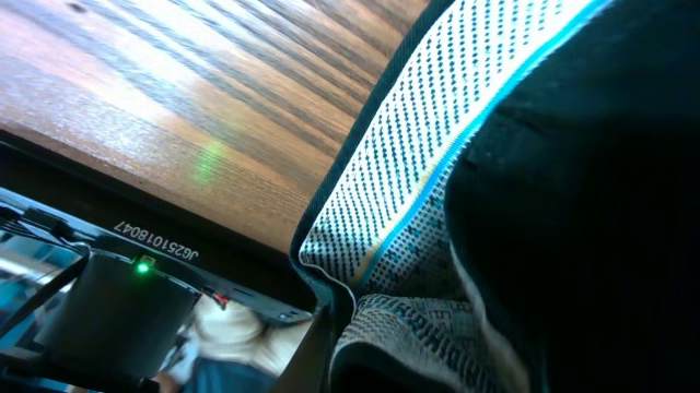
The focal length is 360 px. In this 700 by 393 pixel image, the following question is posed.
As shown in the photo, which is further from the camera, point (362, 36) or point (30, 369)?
point (30, 369)

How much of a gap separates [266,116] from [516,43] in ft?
0.237

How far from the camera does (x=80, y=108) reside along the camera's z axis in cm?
13.9

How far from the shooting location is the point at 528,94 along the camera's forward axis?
2.67 inches

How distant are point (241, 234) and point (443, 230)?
153 mm

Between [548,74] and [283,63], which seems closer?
[548,74]

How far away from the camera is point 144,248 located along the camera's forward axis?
191mm

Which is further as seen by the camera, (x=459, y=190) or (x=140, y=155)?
(x=140, y=155)

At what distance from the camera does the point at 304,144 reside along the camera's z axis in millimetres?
114

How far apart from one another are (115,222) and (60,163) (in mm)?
43

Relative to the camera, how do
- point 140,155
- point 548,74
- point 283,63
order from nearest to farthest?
point 548,74 < point 283,63 < point 140,155

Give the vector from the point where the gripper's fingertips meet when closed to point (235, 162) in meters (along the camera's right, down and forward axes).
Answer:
(-0.044, -0.047, 0.042)

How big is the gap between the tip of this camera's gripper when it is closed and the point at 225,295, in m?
0.142

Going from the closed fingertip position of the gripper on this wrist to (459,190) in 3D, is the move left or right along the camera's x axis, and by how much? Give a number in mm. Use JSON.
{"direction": "right", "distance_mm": 26}

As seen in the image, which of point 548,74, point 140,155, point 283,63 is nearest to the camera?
point 548,74

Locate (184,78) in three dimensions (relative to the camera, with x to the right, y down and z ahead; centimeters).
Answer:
(-4.9, -3.5, 10.4)

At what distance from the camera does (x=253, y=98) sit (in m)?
0.102

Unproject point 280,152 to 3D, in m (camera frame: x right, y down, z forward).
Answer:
(-0.024, -0.016, 0.122)

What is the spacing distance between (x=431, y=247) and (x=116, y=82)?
0.373 ft

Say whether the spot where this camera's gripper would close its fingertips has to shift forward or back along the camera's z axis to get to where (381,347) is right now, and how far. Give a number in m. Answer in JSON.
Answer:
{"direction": "back", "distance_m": 0.027}

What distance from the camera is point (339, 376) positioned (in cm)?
6.6

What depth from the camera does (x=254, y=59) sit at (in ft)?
0.293

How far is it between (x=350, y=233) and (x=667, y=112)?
0.216ft

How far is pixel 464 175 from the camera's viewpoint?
8.0 centimetres

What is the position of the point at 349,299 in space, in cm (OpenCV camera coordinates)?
(0.0, 2.6, 9.1)

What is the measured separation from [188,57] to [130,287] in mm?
145

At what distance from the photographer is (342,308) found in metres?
0.091
